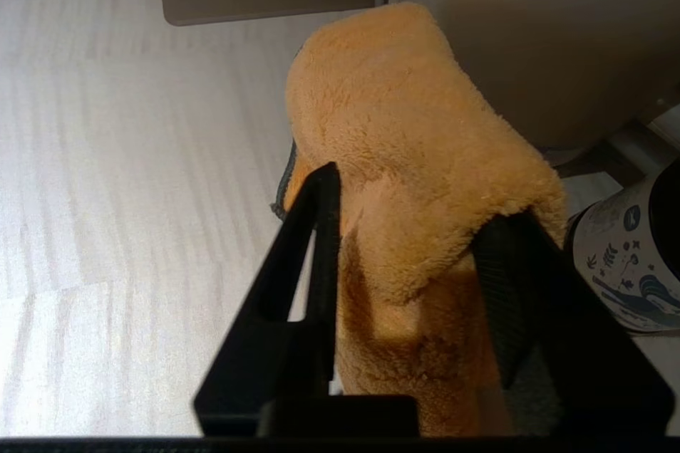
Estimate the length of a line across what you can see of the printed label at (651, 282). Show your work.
Real size ~ 5.7 cm
Edges: (602, 201), (679, 328)
Size in the image = sqrt((679 - 602)**2 + (328 - 201)**2) = 149 px
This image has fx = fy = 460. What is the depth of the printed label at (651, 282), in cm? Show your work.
Depth = focal length * real size / size in the image = 460 * 5.7 / 149 = 17.6 cm
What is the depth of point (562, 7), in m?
0.16
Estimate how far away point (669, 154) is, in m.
0.23
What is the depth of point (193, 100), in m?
0.26
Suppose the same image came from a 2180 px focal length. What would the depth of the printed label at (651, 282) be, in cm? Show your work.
Depth = focal length * real size / size in the image = 2180 * 5.7 / 149 = 83.4 cm
